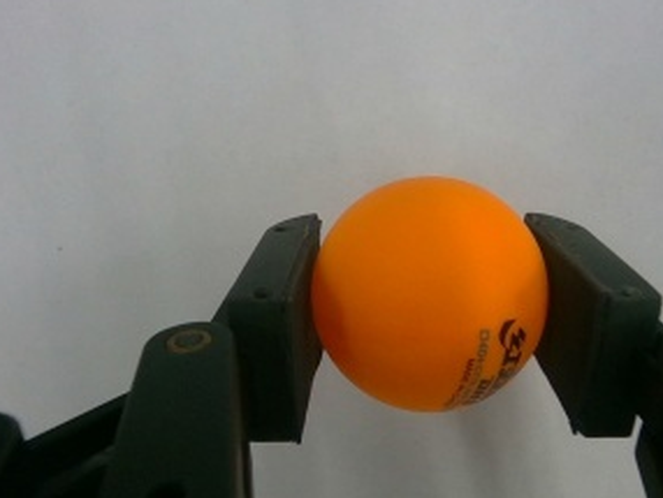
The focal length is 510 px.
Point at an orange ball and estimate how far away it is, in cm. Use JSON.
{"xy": [430, 279], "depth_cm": 8.1}
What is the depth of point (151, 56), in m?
0.139
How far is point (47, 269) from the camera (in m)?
0.136
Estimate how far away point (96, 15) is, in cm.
14.0
